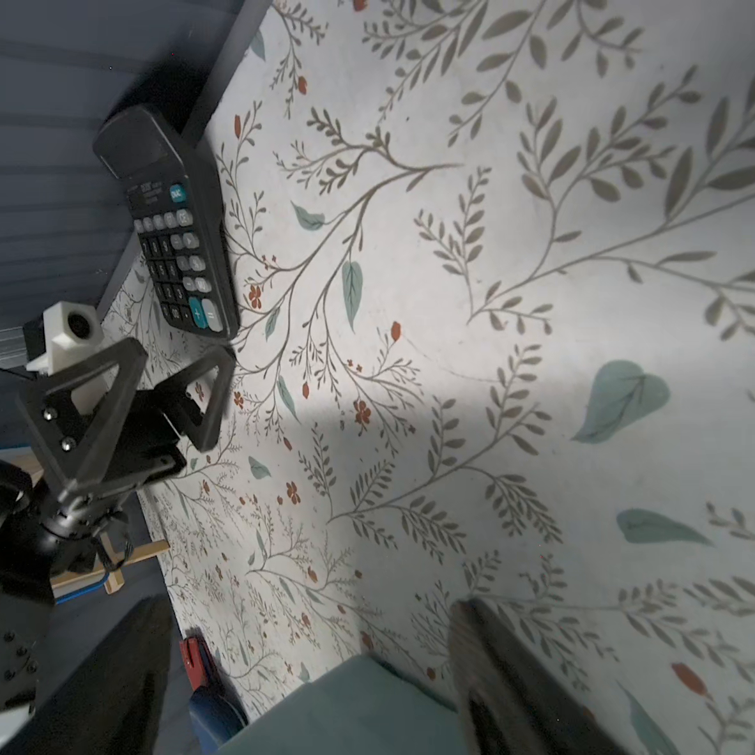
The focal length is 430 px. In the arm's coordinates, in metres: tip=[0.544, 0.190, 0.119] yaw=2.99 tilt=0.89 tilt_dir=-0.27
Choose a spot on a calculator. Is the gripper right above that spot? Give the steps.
Calculator: at (168, 182)
Going straight down, the gripper lands at: (542, 453)
Gap right in the image: about -0.241 m
Gap up in the image: about 0.090 m
Image right, in the arm's axes = (cos(yaw), sin(yaw)) = (cos(2.99), sin(2.99)) = (-0.989, 0.151)
Image up, in the arm's axes = (-sin(yaw), cos(yaw)) = (-0.151, -0.989)
Move = gap right * image right + gap up * image up = -0.241 * (-0.989, 0.151) + 0.090 * (-0.151, -0.989) = (0.225, -0.125) m
Target = tip + move = (0.544, 0.190) + (0.225, -0.125) = (0.769, 0.065) m
Distance to move = sqrt(0.225^2 + (-0.125)^2) = 0.257 m
Lined up (within 0.02 m)? 0.257 >= 0.02, so no
